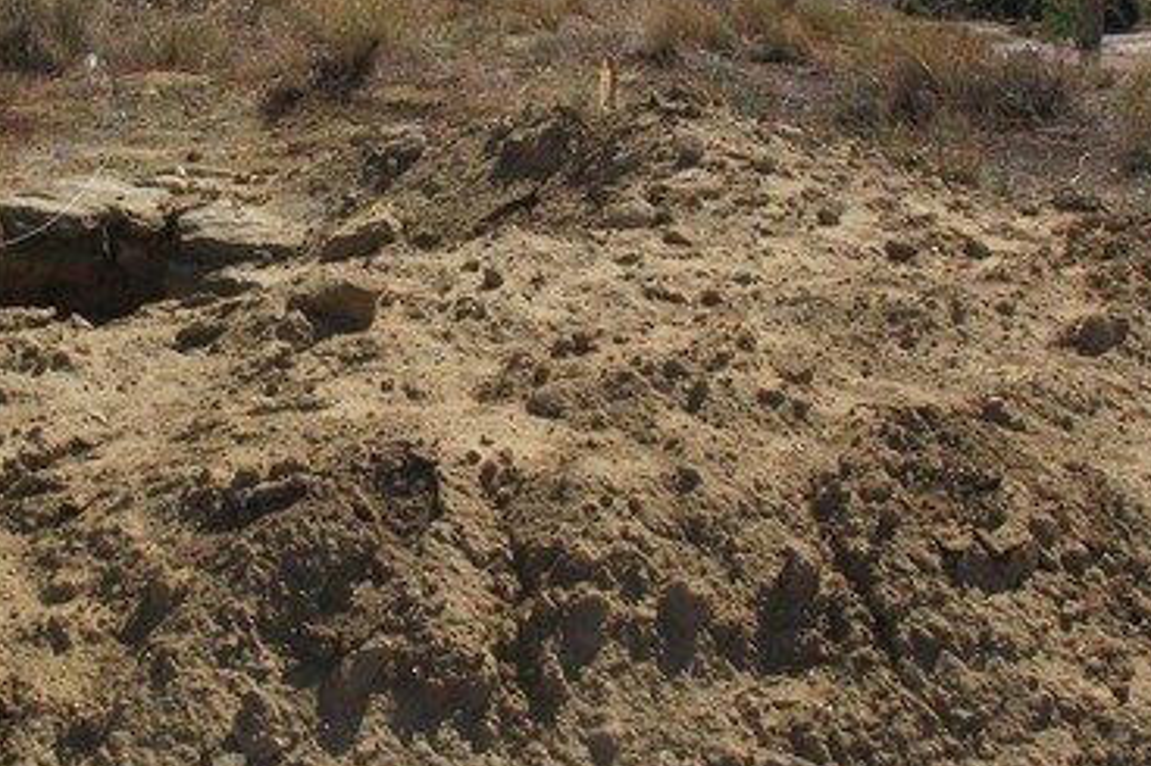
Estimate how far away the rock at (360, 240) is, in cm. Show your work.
Edges: (318, 249), (402, 228)
Real size ≈ 28.3 cm
Size in pixels = √((402 - 318)² + (249 - 228)²) = 87 px
Focal length ≈ 2180 px
Depth = focal length × real size / size in pixels = 2180 × 28.3 / 87 = 709.1 cm
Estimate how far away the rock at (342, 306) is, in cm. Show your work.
Edges: (289, 305), (381, 305)
Real size ≈ 26.5 cm
Size in pixels = 381 - 289 = 92 px
Depth = focal length × real size / size in pixels = 2180 × 26.5 / 92 = 627.9 cm
